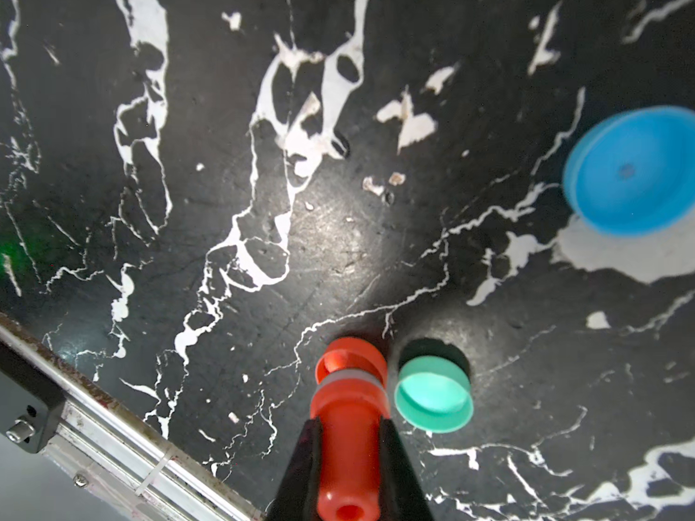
[INFO] gripper opening for the teal cap (metres): 0.026
